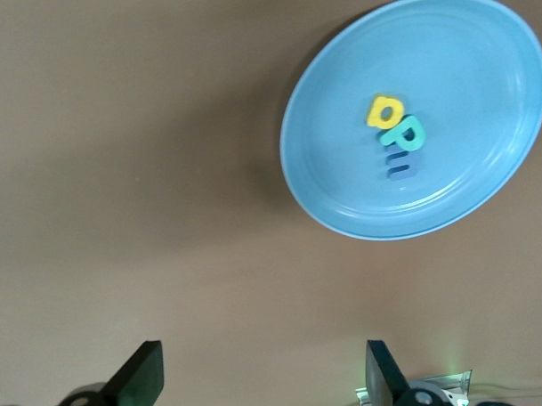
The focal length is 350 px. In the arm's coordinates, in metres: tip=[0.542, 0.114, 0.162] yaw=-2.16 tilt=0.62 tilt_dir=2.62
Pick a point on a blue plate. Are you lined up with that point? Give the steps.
Blue plate: pixel (461, 62)
Going straight down, the gripper lands at: (263, 166)
Gap right in the image ≈ 0.144 m
Gap up in the image ≈ 0.078 m
Image right, in the arm's axes = (cos(yaw), sin(yaw)) = (cos(-2.16), sin(-2.16)) = (-0.556, -0.831)
Image up, in the arm's axes = (-sin(yaw), cos(yaw)) = (0.831, -0.556)
Move = gap right · image right + gap up · image up = 0.144 · (-0.556, -0.831) + 0.078 · (0.831, -0.556) = (-0.015, -0.163) m
Target = tip + move = (0.542, 0.114) + (-0.015, -0.163) = (0.527, -0.049) m
Length of the move = √((-0.015)² + (-0.163)²) = 0.164 m
Lined up (within 0.02 m)? 0.164 ≥ 0.02, so no
